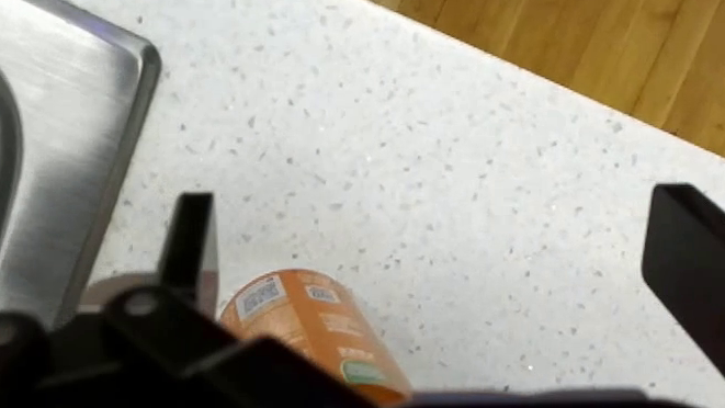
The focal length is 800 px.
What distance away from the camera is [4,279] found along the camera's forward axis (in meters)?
0.279

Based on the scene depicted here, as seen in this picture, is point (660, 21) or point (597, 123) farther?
point (660, 21)

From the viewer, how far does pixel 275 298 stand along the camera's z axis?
0.944ft

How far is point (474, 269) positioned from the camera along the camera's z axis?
13.52 inches

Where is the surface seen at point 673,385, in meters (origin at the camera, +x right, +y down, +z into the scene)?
(0.137, 0.080, 0.383)

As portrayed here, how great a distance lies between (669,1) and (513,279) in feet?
3.371

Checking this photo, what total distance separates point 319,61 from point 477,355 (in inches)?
5.66

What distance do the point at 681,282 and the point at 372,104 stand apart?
17.5cm

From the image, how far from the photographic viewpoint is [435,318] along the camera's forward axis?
344 millimetres

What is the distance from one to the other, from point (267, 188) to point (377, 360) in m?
0.092

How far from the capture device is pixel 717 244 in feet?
0.469

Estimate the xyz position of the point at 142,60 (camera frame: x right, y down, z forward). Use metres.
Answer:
(-0.078, -0.051, 0.277)

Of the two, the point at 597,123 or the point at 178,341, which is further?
the point at 597,123

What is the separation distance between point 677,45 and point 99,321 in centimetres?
127.8

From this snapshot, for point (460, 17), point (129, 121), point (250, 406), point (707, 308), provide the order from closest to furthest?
point (250, 406) < point (707, 308) < point (129, 121) < point (460, 17)

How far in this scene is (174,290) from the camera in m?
0.122

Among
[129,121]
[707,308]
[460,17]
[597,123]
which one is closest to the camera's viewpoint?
[707,308]

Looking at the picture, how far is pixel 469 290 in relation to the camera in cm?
34.5

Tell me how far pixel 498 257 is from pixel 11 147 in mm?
198

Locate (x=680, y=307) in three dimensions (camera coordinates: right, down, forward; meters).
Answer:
(0.058, 0.019, 0.157)

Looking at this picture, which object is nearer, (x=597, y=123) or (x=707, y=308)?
(x=707, y=308)

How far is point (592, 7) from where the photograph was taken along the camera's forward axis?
1208mm

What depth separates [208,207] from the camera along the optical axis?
147mm
